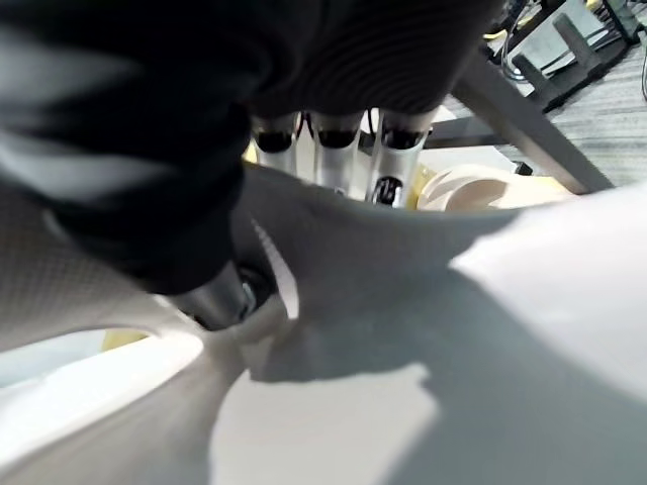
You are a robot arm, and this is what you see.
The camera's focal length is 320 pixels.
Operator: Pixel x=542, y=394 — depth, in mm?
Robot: ~87 mm
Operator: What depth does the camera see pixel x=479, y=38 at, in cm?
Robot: ~6.8 cm
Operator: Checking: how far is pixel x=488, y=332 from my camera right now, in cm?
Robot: ~10.7 cm
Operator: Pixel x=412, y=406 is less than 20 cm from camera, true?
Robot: yes
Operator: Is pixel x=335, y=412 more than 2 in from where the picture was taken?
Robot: yes
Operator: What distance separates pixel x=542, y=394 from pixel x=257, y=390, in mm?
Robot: ~82 mm
